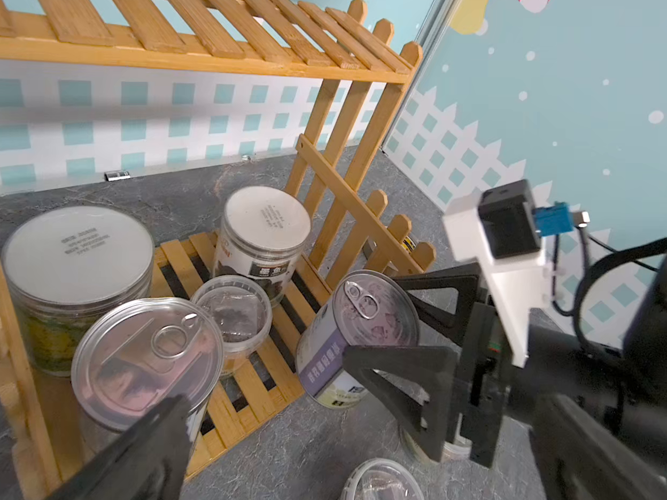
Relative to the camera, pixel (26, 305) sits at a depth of 0.237 m.
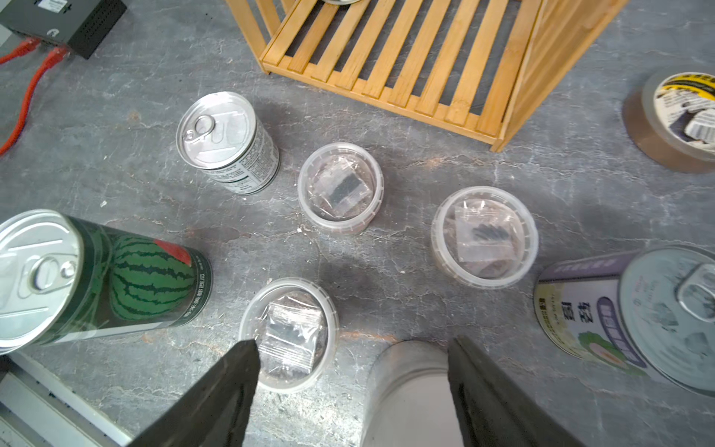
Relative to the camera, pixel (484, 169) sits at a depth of 0.259 m.
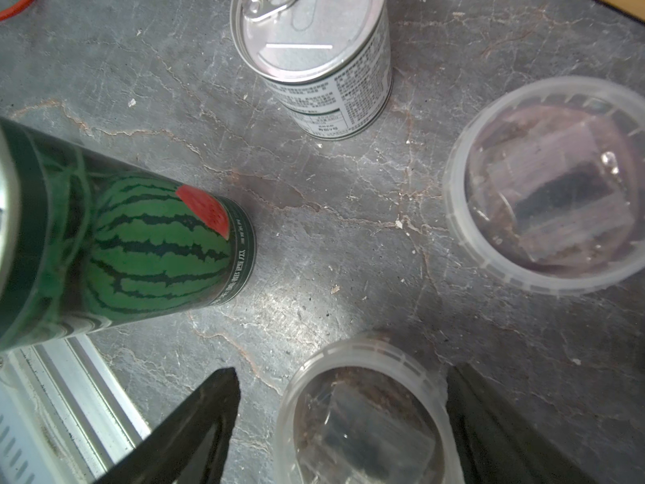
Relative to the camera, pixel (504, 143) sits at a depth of 0.093 m.
